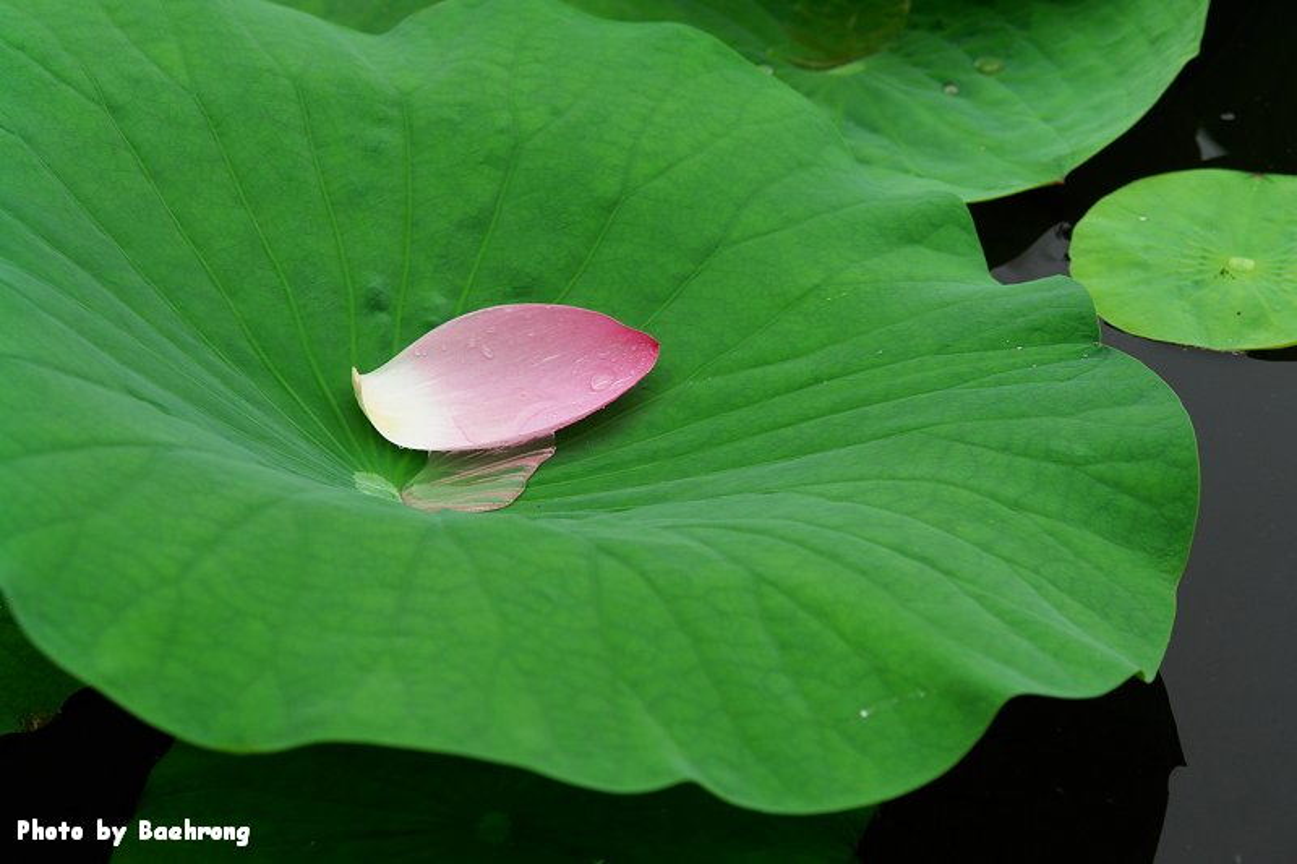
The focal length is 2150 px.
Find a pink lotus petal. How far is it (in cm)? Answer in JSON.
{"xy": [501, 378], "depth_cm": 71.0}
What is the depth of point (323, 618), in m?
0.57
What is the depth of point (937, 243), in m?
0.78
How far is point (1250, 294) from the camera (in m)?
0.89
